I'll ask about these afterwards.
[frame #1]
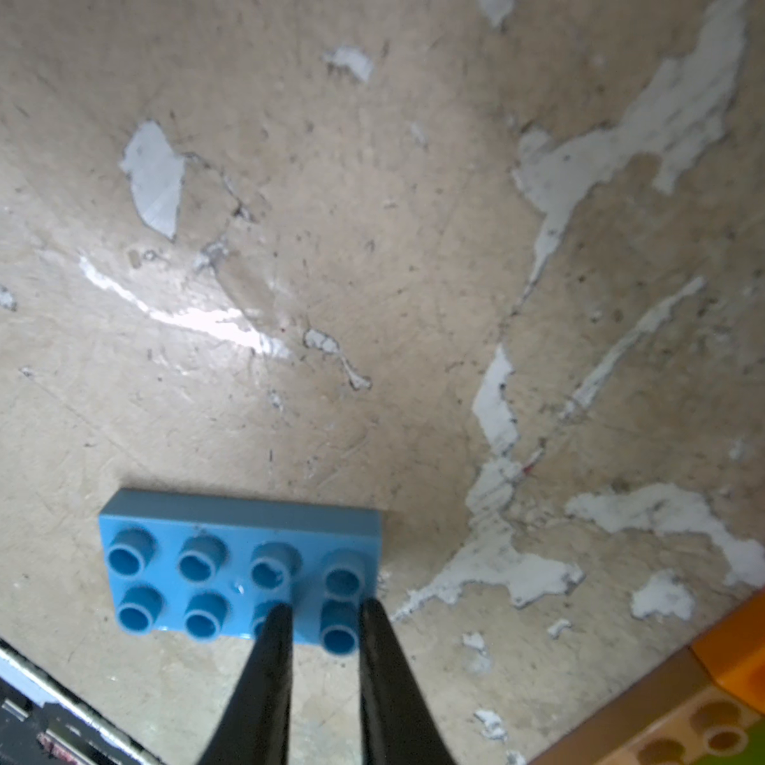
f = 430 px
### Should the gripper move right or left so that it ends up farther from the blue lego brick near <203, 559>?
Right

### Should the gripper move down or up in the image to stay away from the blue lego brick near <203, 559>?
Down

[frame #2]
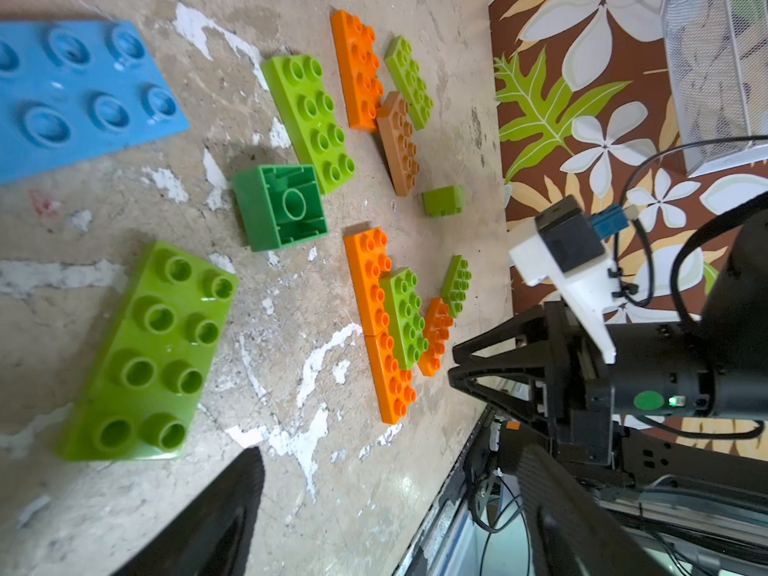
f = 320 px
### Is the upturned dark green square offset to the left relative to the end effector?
Yes

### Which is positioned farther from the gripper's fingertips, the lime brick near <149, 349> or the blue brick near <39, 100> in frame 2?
The blue brick

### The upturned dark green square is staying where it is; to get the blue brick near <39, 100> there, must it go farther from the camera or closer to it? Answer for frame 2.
Farther

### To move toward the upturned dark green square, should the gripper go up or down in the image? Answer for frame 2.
Up

